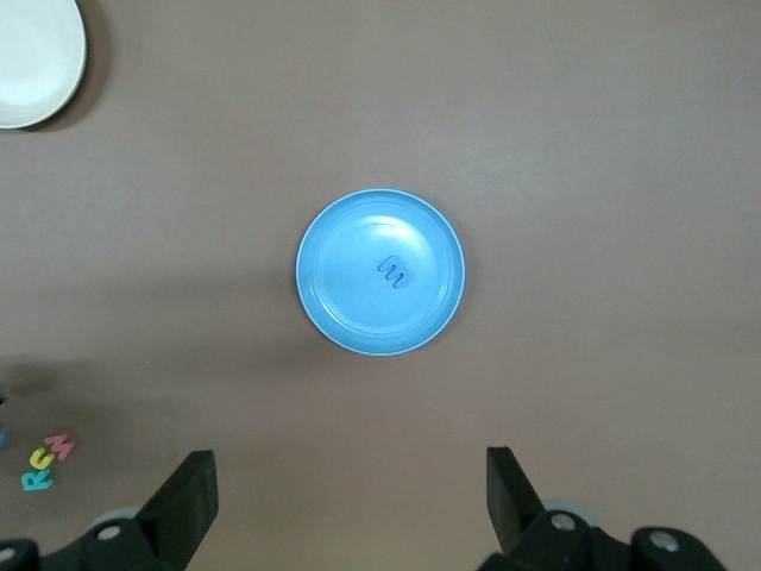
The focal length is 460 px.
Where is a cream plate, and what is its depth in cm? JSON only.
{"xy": [36, 54], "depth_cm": 53.2}
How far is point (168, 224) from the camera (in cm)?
56.3
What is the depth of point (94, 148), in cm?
55.1
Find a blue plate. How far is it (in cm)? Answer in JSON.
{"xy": [346, 299], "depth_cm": 56.3}
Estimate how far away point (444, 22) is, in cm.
52.0
